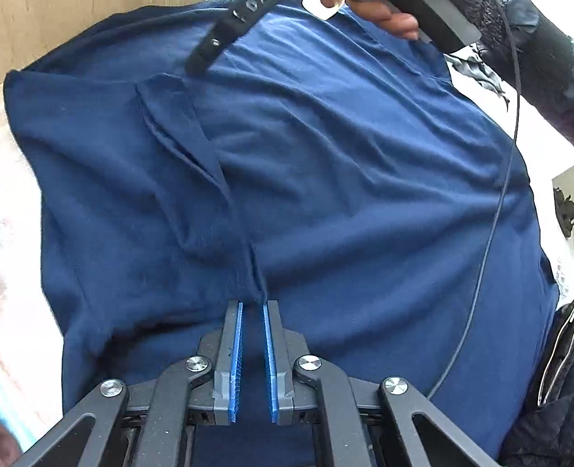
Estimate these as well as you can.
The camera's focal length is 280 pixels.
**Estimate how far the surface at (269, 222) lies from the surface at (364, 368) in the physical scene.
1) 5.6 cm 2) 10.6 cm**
2)

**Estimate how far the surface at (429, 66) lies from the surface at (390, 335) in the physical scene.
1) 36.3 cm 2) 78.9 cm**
1)

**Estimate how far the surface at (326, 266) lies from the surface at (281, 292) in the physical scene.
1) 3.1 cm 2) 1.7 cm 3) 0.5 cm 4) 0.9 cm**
1)

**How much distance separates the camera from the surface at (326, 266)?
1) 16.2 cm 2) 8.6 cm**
1)

